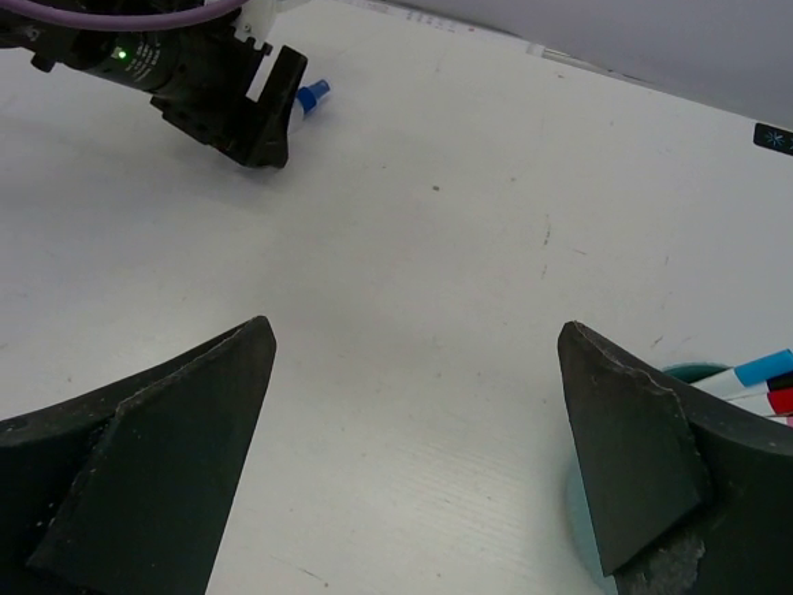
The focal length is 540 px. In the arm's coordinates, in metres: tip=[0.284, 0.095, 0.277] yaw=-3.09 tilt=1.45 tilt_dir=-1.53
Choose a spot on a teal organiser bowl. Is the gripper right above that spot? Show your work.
Teal organiser bowl: at (581, 543)
Where the gripper would land: (423, 499)
Gap right in the picture ≈ 0.104 m
Gap up in the picture ≈ -0.028 m
Picture right, in the arm's axes = (cos(yaw), sin(yaw)) = (cos(-3.09), sin(-3.09)) = (-0.999, -0.052)
Picture up, in the arm's axes = (-sin(yaw), cos(yaw)) = (0.052, -0.999)
Move = gap right × picture right + gap up × picture up = 0.104 × (-0.999, -0.052) + (-0.028) × (0.052, -0.999) = (-0.105, 0.023) m
Goal = tip + move = (0.284, 0.095) + (-0.105, 0.023) = (0.179, 0.118) m
Length of the move = √((-0.105)² + 0.023²) = 0.107 m
Lined up (within 0.02 m)? 0.107 ≥ 0.02, so no
